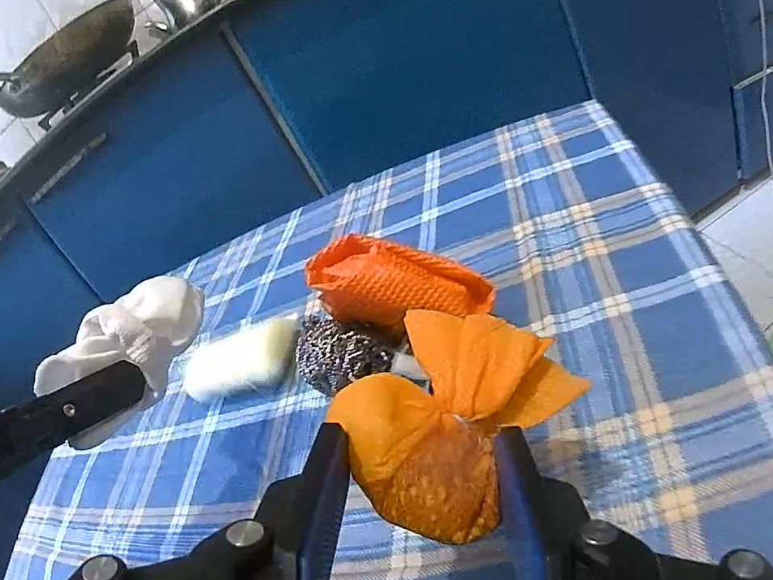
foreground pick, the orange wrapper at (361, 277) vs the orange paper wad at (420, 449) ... orange paper wad
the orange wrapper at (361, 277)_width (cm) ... 3.7
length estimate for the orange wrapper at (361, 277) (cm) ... 8.7
